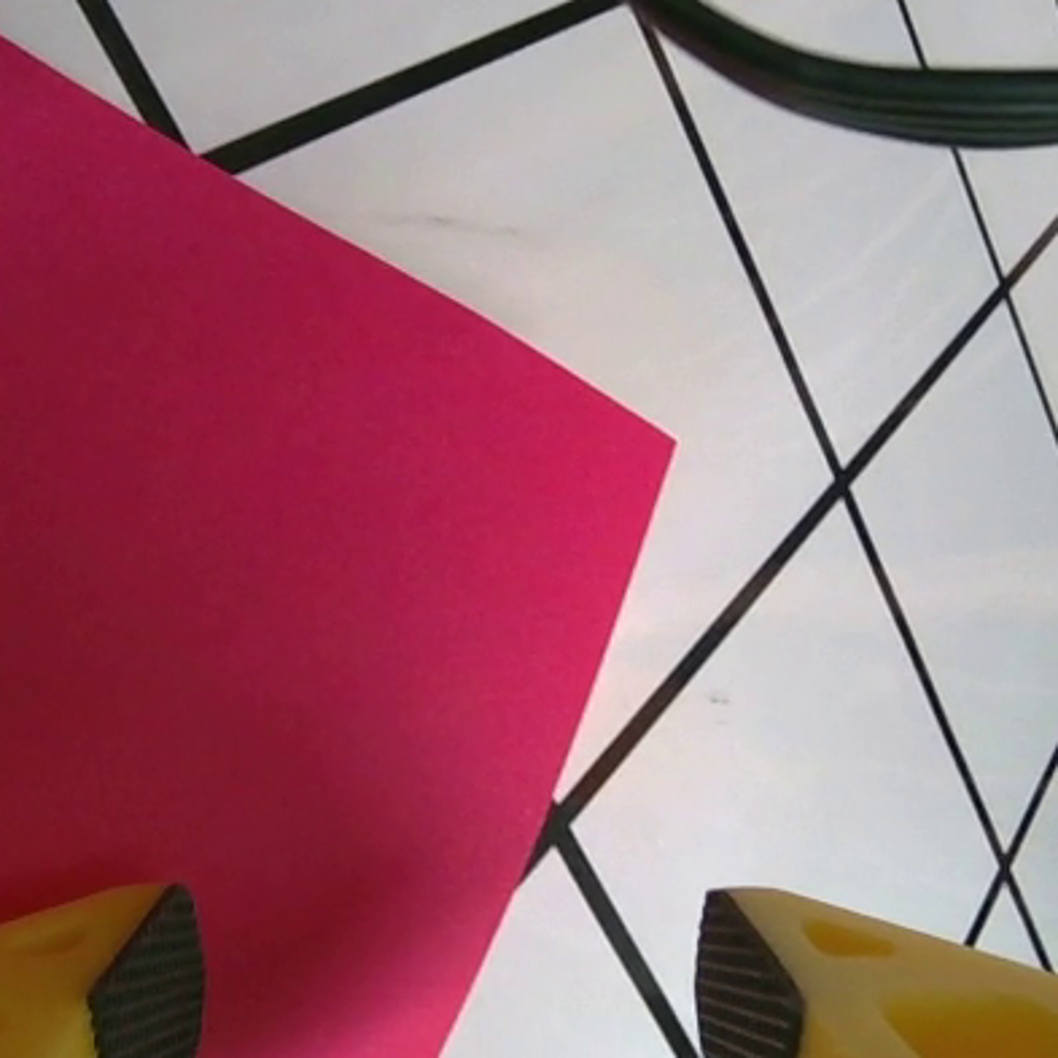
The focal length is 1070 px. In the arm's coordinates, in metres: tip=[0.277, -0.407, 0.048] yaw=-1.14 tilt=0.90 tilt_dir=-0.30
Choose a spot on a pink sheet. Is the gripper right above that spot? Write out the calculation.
Pink sheet: pixel (65, 529)
Going straight down, the gripper lands at: (251, 889)
Offset right in the image ≈ -0.023 m
Offset up in the image ≈ 0.039 m
Image right, in the arm's axes = (cos(yaw), sin(yaw)) = (cos(-1.14), sin(-1.14)) = (0.418, -0.909)
Image up, in the arm's axes = (-sin(yaw), cos(yaw)) = (0.909, 0.418)
Move = offset right × image right + offset up × image up = -0.023 × (0.418, -0.909) + 0.039 × (0.909, 0.418) = (0.026, 0.037) m
Target = tip + move = (0.277, -0.407) + (0.026, 0.037) = (0.303, -0.370) m
Length of the move = √(0.026² + 0.037²) = 0.045 m
Lined up (within 0.02 m)? 0.045 ≥ 0.02, so no
